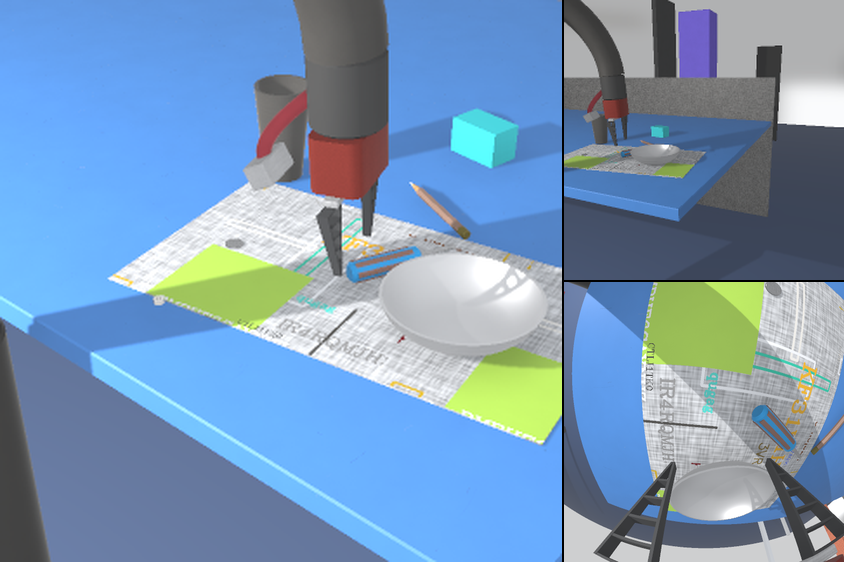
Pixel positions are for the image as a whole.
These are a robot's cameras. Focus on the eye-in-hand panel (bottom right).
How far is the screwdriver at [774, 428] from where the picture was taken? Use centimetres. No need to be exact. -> 13
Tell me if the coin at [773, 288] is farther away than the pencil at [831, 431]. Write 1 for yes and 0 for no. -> 0
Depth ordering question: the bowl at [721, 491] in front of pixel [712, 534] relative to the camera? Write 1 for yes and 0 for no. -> 1
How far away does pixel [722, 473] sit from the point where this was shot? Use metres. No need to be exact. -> 0.18
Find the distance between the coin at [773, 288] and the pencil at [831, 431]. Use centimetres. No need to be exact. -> 23
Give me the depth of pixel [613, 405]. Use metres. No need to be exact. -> 0.14
